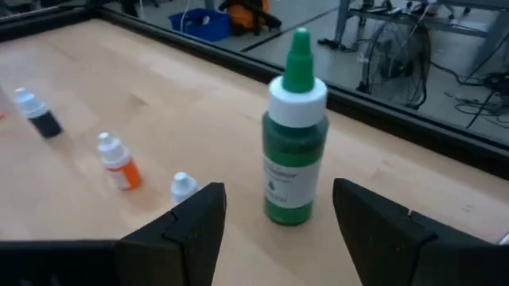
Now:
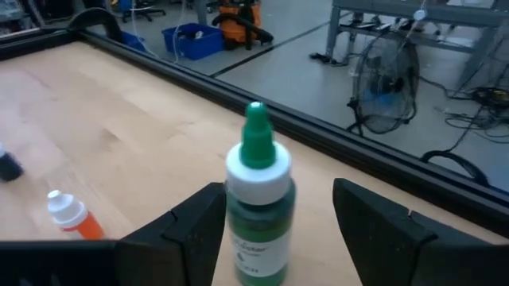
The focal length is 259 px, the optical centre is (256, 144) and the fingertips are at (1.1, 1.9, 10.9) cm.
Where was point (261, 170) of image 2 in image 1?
[300, 94]
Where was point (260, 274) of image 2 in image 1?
[287, 205]
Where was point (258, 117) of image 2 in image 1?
[300, 42]
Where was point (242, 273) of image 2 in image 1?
[272, 206]
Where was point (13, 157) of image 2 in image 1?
[54, 115]
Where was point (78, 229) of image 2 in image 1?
[122, 171]
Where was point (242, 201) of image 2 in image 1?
[279, 123]
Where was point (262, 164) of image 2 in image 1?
[301, 89]
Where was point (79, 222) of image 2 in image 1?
[123, 164]
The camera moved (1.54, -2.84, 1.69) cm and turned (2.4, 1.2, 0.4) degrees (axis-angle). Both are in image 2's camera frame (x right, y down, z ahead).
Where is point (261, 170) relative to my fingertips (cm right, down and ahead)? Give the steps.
Same point in image 1: (300, 94)
Lens distortion: small
With the camera's turn undone = (300, 94) rotated by (-2.4, -1.2, -0.4) degrees = (294, 105)
Shift in y = 105 - 170 = -65 px
Pixels from centre = 105 - 144 = -39 px
Depth = (focal length · move down - pixels from centre · move ahead) / shift = (259 · (-2.84) - (-39) · 1.69) / (-65) = (-735.56 - (-65.91)) / (-65) = -669.65 / (-65) = 10.3 cm
Right of the camera = (x - centre x) · depth / focal length = (261 - 256) · 10.3 / 259 = 0.2 cm
Down from the camera = (y - centre y) · depth / focal length = (170 - 144) · 10.3 / 259 = 1.0 cm
Offset = (right, down, depth) - fingertips = (0.2, 1.0, 10.3) - (1.1, 1.9, 10.9) = (-0.9, -0.9, -0.6) cm
Between the fingers? yes
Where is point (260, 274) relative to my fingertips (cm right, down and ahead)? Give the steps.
Same point in image 1: (287, 205)
Lens distortion: small
With the camera's turn undone = (287, 205) rotated by (-2.4, -1.2, -0.4) degrees = (282, 216)
Shift in y = 216 - 274 = -58 px
Pixels from centre = 216 - 144 = 72 px
Depth = (focal length · move down - pixels from centre · move ahead) / shift = (259 · (-2.84) - 72 · 1.69) / (-58) = (-735.56 - 121.68) / (-58) = -857.24 / (-58) = 14.8 cm
Right of the camera = (x - centre x) · depth / focal length = (260 - 256) · 14.8 / 259 = 0.2 cm
Down from the camera = (y - centre y) · depth / focal length = (274 - 144) · 14.8 / 259 = 7.4 cm
Offset = (right, down, depth) - fingertips = (0.2, 7.4, 14.8) - (1.1, 1.9, 10.9) = (-0.9, 5.5, 3.9) cm
Between the fingers? no
